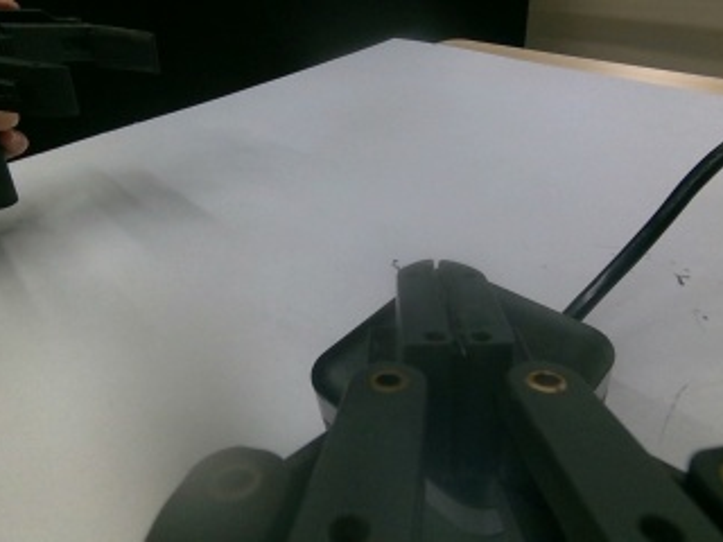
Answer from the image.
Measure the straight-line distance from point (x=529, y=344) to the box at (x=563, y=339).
About 1.0cm
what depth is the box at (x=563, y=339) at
About 11.8cm
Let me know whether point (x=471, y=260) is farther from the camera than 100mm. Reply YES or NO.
YES
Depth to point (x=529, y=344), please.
About 11.4cm
